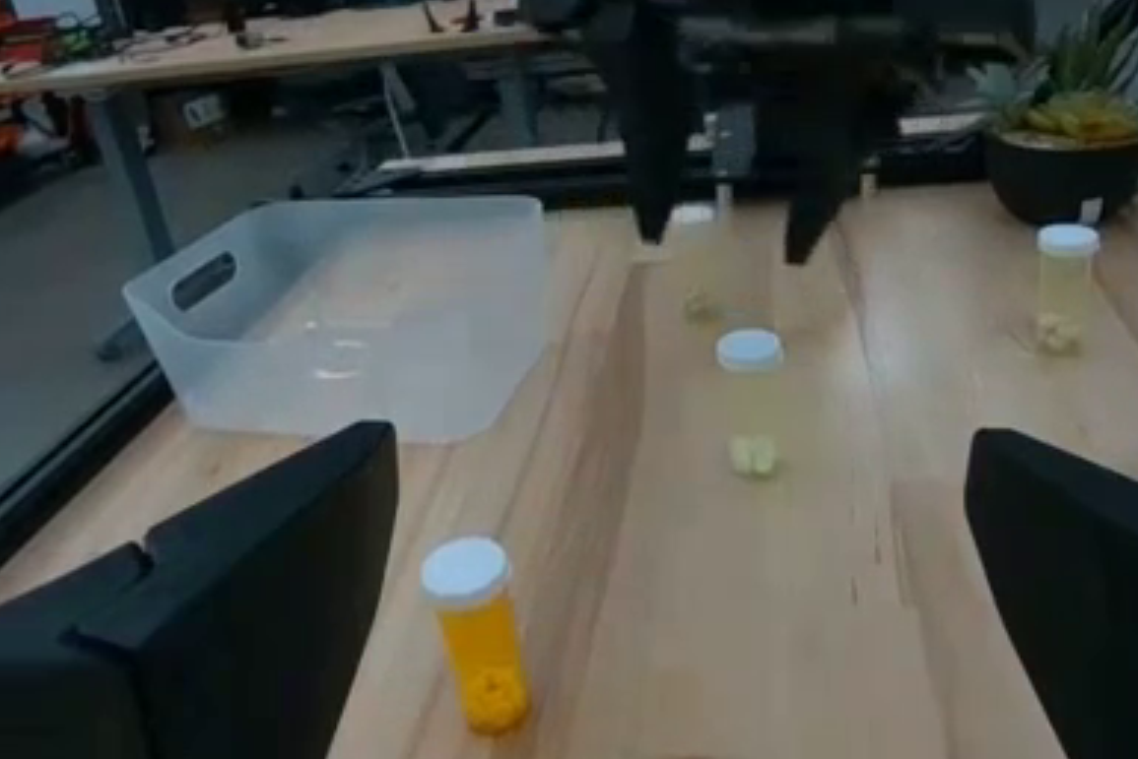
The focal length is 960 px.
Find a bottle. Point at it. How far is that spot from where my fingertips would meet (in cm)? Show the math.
Where the fingertips would meet: at (705, 481), depth: about 11.0 cm
Bottle: at (468, 565), depth: about 28.7 cm
Ahead = object depth - fingertip depth = 28.7 - 11.0 = 17.7 cm
Right of the fingertips: about -5.5 cm
Down from the fingertips: about 5.7 cm
Straight-line distance = sqrt(ahead^2 + right^2 + down^2) = sqrt(17.7^2 + (-5.5)^2 + 5.7^2) = 19.4 cm
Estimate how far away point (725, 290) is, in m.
0.59
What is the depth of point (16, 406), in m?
2.50
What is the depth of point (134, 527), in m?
0.43
